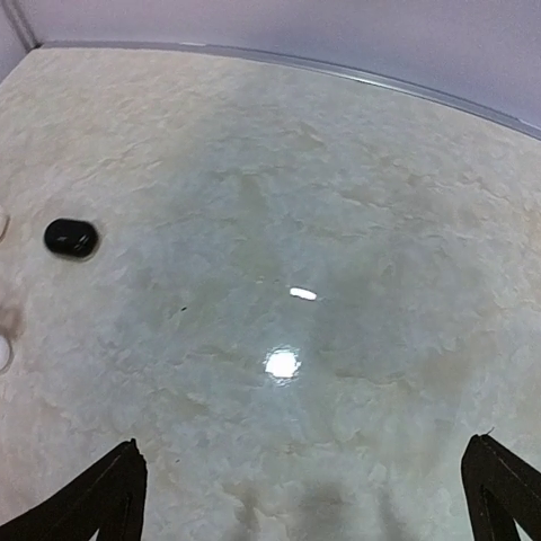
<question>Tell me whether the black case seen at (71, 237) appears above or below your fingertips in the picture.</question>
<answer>above</answer>
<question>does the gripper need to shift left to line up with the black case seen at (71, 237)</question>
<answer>yes</answer>
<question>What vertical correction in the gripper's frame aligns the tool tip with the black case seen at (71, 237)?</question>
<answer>27 mm down</answer>
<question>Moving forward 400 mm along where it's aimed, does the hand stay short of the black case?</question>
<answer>no</answer>
